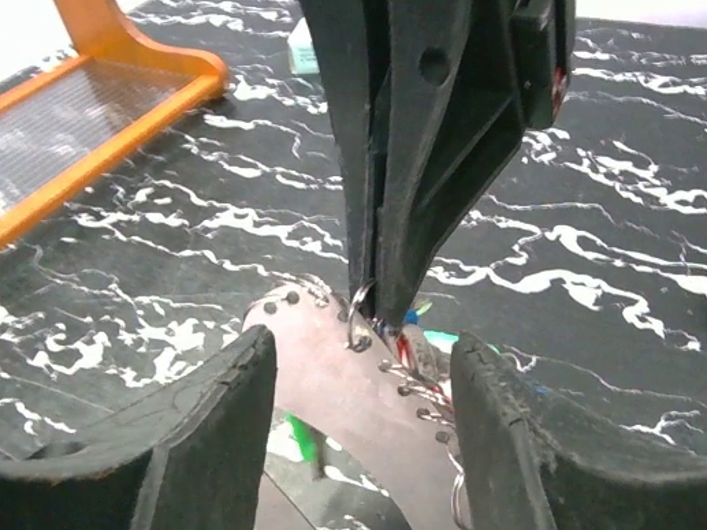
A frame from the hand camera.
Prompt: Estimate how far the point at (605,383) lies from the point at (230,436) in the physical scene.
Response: Approximately 9.1 inches.

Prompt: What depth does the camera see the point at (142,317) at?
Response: Approximately 13.9 inches.

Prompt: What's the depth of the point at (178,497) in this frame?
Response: Approximately 3.0 inches.

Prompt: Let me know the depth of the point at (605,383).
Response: Approximately 11.1 inches.

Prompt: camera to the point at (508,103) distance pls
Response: Approximately 6.9 inches.

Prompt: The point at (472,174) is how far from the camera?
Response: Approximately 7.6 inches.

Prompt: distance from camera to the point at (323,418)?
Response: Approximately 7.4 inches.

